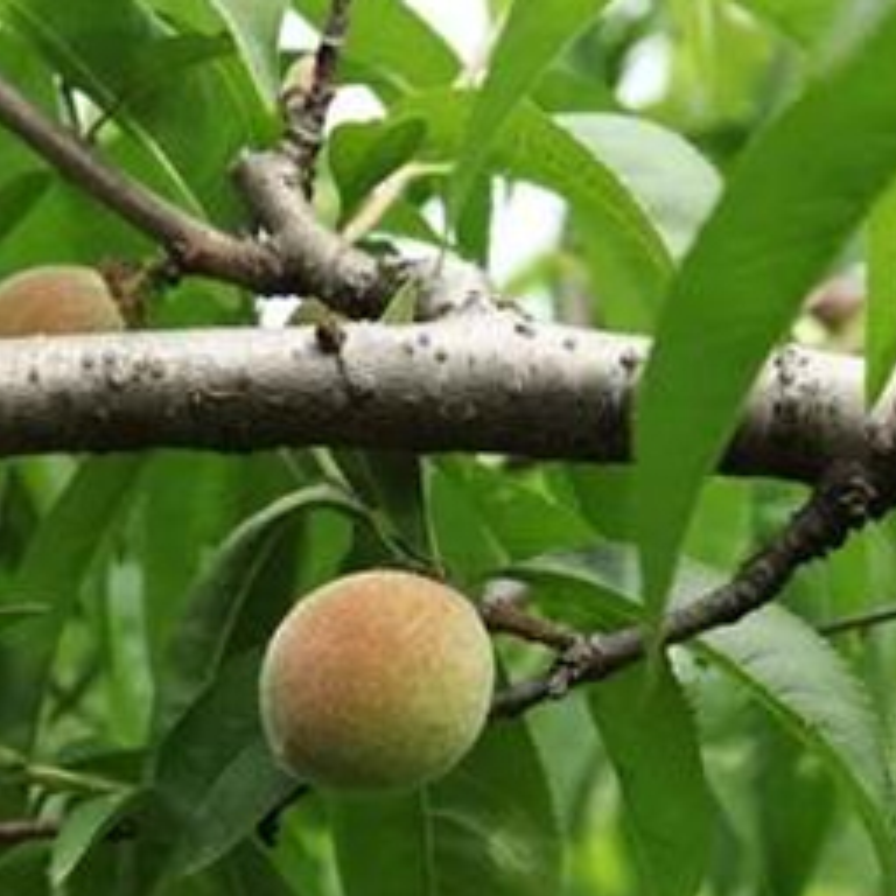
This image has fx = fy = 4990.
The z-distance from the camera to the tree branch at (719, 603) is 32.6 inches.
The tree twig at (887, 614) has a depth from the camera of 35.2 inches.
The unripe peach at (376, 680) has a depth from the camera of 32.4 inches.
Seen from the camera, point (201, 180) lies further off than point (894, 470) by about 5.0 inches.
